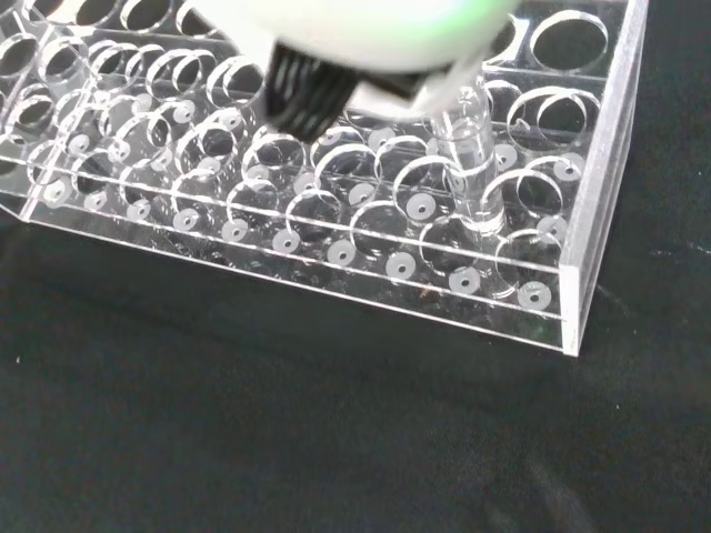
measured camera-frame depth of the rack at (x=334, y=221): 0.247 metres
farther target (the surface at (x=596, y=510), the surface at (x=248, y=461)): The surface at (x=248, y=461)
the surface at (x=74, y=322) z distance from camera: 0.278 metres
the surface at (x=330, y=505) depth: 0.222 metres
